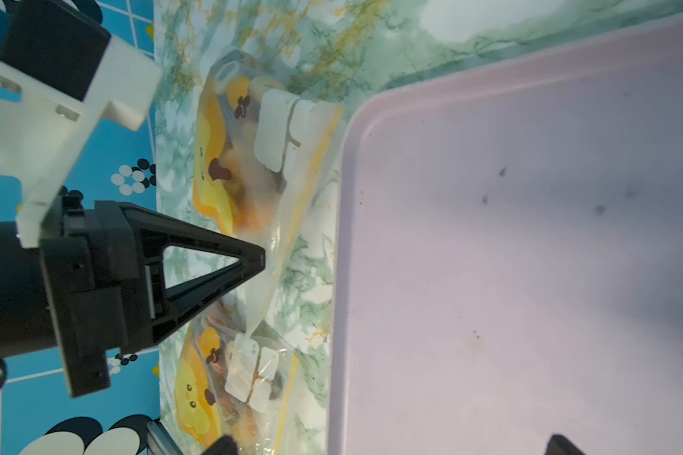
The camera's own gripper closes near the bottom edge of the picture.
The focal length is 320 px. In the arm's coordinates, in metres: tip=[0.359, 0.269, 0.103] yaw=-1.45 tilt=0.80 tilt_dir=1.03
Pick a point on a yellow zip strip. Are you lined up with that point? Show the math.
Yellow zip strip: at (281, 423)
Spot straight below the gripper: (496, 375)
Offset right in the image ≈ -0.190 m
Offset up in the image ≈ -0.079 m
Image right, in the arm's axes = (cos(yaw), sin(yaw)) = (cos(-1.45), sin(-1.45)) = (0.121, -0.993)
Image up, in the arm's axes = (-sin(yaw), cos(yaw)) = (0.993, 0.121)
Move = offset right · image right + offset up · image up = -0.190 · (0.121, -0.993) + (-0.079) · (0.993, 0.121) = (-0.101, 0.179) m
Target = tip + move = (0.359, 0.269) + (-0.101, 0.179) = (0.258, 0.448) m
Length of the move = √((-0.101)² + 0.179²) = 0.206 m
Lined up (within 0.02 m)? 0.206 ≥ 0.02, so no
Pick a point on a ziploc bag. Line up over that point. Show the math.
Ziploc bag: at (268, 136)
Spot straight below the gripper: (496, 375)
Offset right in the image ≈ -0.167 m
Offset up in the image ≈ 0.145 m
Image right, in the arm's axes = (cos(yaw), sin(yaw)) = (cos(-1.45), sin(-1.45)) = (0.121, -0.993)
Image up, in the arm's axes = (-sin(yaw), cos(yaw)) = (0.993, 0.121)
Move = offset right · image right + offset up · image up = -0.167 · (0.121, -0.993) + 0.145 · (0.993, 0.121) = (0.124, 0.183) m
Target = tip + move = (0.359, 0.269) + (0.124, 0.183) = (0.483, 0.452) m
Length of the move = √(0.124² + 0.183²) = 0.221 m
Lined up already (within 0.02 m)? 0.221 ≥ 0.02, so no
